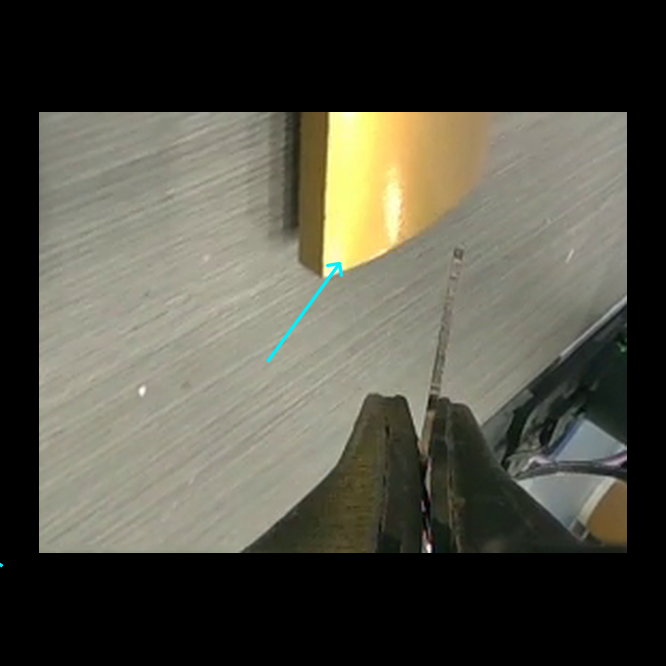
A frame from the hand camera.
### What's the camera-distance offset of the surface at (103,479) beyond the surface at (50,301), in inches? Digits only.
1.8

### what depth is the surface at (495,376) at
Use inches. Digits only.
16.2

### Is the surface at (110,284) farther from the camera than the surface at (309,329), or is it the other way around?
surface at (309,329)

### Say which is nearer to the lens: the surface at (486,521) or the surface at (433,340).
surface at (486,521)

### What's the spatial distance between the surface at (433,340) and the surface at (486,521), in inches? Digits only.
9.4

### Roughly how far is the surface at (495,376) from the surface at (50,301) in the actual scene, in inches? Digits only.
10.9

